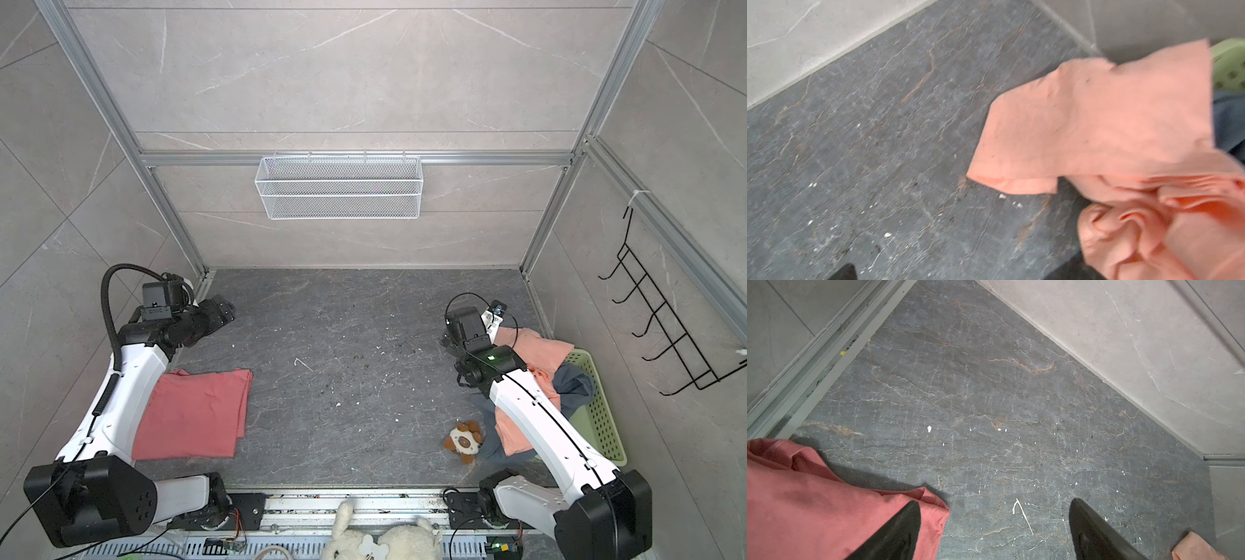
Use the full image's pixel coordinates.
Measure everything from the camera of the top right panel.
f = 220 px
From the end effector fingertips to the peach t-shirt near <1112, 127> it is 18 cm.
